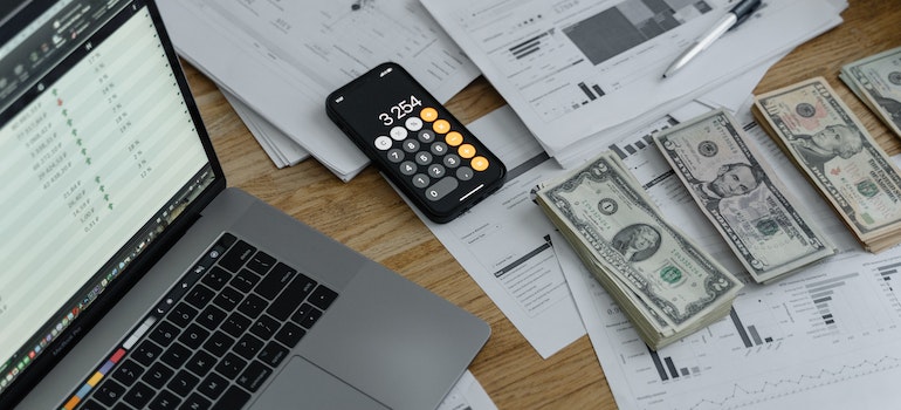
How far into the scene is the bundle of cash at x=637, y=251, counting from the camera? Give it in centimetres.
107.6 centimetres

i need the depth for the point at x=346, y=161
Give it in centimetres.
112.7 centimetres

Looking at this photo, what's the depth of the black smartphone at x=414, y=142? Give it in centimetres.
112.6 centimetres

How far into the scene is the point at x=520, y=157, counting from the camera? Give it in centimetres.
114.5 centimetres

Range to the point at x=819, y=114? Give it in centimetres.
115.2 centimetres

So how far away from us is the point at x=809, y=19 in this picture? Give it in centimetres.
121.0 centimetres

